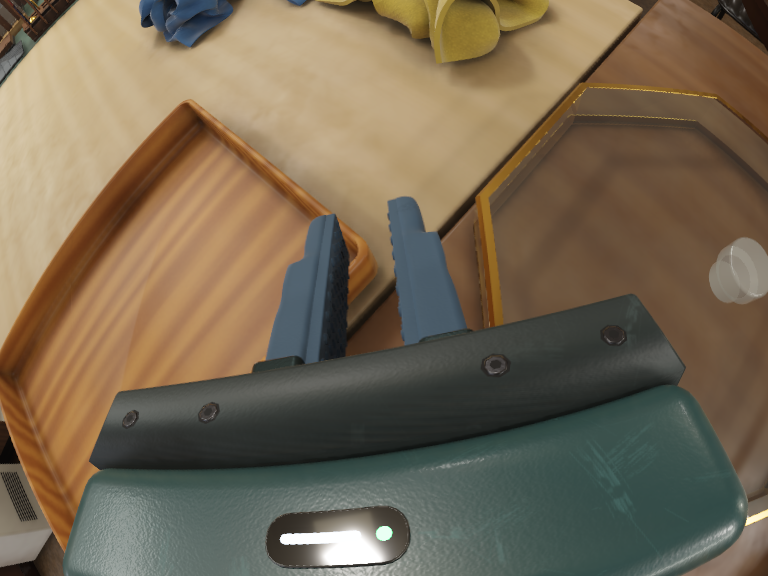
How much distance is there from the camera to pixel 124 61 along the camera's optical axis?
0.388 m

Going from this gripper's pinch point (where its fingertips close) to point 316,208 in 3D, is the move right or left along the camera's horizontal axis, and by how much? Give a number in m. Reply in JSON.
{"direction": "left", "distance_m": 0.033}

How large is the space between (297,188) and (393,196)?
0.209 ft

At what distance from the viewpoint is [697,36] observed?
0.255 m

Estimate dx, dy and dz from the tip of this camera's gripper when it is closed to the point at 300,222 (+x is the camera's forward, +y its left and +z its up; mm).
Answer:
(106, 49, 21)

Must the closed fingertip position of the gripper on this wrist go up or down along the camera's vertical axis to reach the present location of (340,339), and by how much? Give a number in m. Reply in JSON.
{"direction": "down", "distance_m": 0.037}

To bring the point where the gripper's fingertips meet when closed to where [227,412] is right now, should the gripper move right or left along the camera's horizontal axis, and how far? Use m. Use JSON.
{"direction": "left", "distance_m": 0.021}

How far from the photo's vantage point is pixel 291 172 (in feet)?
0.907

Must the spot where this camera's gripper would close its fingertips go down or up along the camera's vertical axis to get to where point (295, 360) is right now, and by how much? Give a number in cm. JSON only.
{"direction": "down", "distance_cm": 3.9}

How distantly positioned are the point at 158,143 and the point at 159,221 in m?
0.070

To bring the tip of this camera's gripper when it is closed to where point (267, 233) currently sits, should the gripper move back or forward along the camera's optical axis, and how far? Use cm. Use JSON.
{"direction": "forward", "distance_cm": 10.9}

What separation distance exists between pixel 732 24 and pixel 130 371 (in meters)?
2.587

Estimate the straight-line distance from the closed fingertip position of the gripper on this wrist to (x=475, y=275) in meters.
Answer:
0.103

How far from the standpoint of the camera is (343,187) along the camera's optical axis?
26.5 cm

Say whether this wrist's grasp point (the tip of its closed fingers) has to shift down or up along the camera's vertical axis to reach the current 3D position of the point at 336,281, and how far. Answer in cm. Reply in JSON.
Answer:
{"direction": "down", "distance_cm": 2.1}

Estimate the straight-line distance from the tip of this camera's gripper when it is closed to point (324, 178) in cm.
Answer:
13.5

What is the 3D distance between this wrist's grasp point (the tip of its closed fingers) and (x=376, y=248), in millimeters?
97

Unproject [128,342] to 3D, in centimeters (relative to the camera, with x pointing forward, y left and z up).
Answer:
(25.8, 19.4, -4.1)

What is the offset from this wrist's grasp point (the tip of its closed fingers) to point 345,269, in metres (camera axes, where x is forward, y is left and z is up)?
(-0.011, 0.007, -0.016)

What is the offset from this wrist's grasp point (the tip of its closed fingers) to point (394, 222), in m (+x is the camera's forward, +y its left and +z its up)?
(-0.022, -0.010, -0.001)
